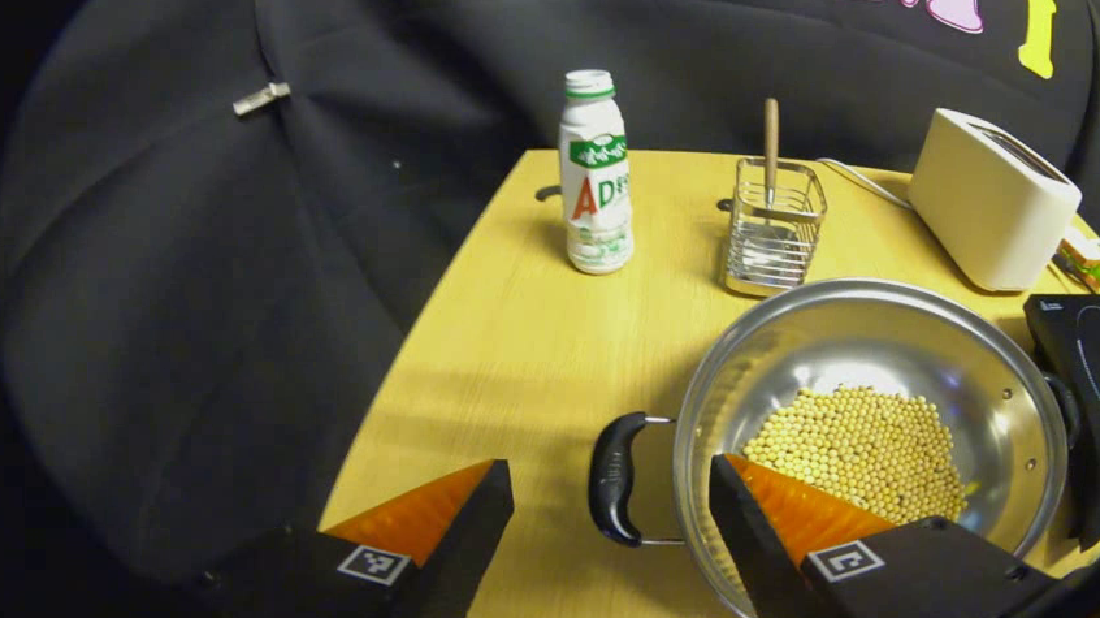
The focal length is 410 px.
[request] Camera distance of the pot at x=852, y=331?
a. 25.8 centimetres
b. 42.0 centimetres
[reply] a.
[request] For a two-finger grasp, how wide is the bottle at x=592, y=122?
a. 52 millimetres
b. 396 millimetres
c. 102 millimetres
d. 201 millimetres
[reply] a.
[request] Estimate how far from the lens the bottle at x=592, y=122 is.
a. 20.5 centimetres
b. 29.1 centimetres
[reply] b.
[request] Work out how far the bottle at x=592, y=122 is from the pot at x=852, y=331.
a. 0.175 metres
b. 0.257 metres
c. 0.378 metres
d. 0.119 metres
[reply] b.
